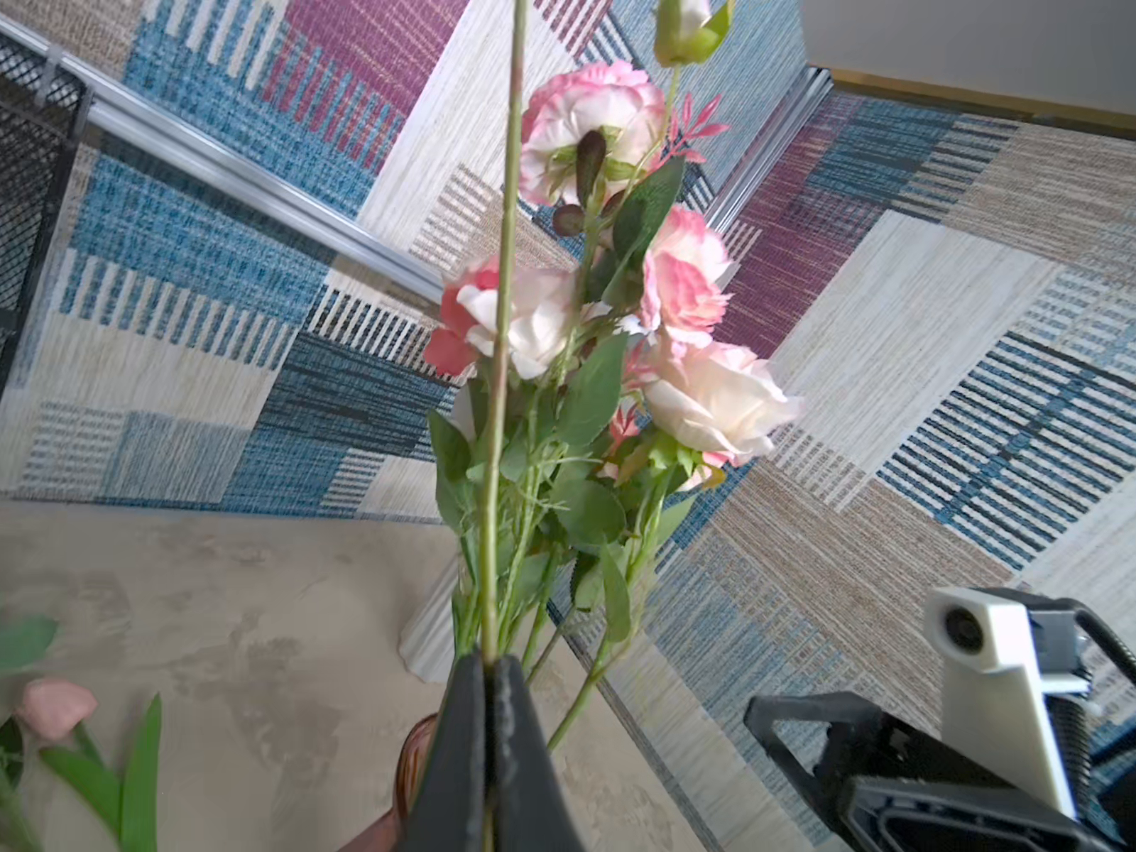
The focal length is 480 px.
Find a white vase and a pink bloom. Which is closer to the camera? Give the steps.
White vase: pixel (429, 637), depth ≈ 57.8 cm
Pink bloom: pixel (55, 702), depth ≈ 34.4 cm
Compare the depths: 34.4 < 57.8
Answer: pink bloom
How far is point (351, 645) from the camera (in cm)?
56.9
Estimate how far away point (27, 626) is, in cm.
35.3
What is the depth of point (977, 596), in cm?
24.4
